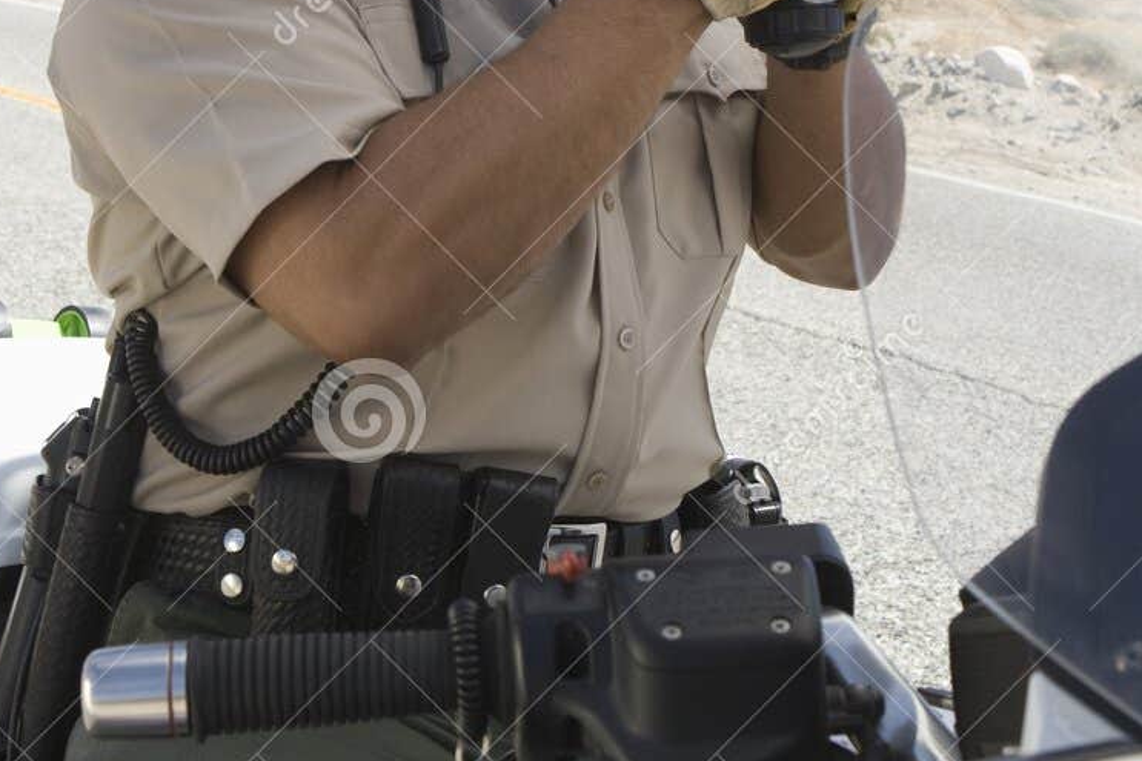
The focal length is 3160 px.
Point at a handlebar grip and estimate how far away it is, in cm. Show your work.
Pixel: (265, 681)
Edge pixels: (82, 695), (454, 669)
Size in pixels = √((454 - 82)² + (695 - 669)²) = 373 px
Real size ≈ 15.1 cm
Distance from the camera = focal length · real size / size in pixels = 3160 · 15.1 / 373 = 127.9 cm
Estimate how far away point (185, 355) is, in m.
1.825
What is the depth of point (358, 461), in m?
1.743
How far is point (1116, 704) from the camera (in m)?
1.284
